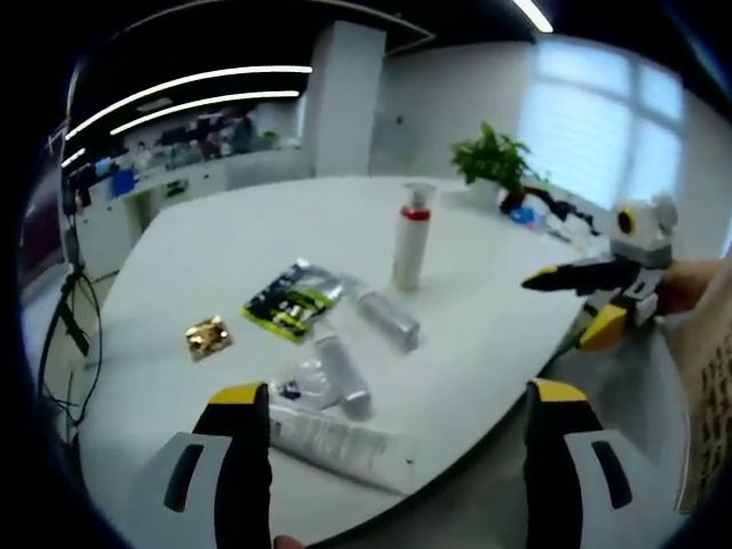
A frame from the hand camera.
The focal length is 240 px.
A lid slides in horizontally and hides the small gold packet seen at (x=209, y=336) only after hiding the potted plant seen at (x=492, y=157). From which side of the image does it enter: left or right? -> right
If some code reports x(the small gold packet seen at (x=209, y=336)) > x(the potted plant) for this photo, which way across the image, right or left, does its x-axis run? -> left
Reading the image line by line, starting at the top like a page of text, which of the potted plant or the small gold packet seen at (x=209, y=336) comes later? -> the small gold packet
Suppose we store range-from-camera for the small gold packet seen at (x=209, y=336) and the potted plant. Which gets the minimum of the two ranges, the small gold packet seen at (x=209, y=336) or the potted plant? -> the small gold packet
